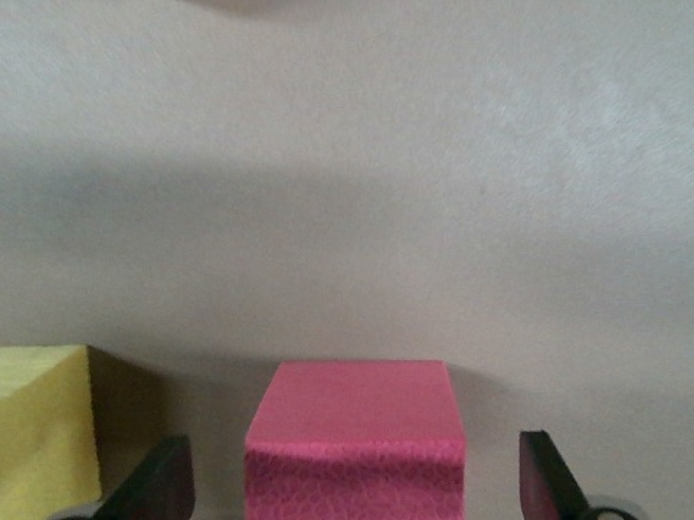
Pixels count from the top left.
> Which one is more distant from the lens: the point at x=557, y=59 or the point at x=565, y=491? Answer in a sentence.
For the point at x=557, y=59 versus the point at x=565, y=491, the deeper object is the point at x=557, y=59.
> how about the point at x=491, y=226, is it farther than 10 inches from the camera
No
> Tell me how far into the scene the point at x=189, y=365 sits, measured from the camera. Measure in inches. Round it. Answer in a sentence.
In this image, the depth of the point at x=189, y=365 is roughly 8 inches.
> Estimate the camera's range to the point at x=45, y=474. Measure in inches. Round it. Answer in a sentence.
The distance from the camera to the point at x=45, y=474 is 7 inches.
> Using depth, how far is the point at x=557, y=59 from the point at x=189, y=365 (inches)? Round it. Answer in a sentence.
Measured point to point, the point at x=557, y=59 and the point at x=189, y=365 are 7 inches apart.
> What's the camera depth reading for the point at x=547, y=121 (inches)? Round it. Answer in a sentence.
The point at x=547, y=121 appears at a camera distance of 7 inches.
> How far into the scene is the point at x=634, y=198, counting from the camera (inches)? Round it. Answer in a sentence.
The range from the camera to the point at x=634, y=198 is 8 inches.
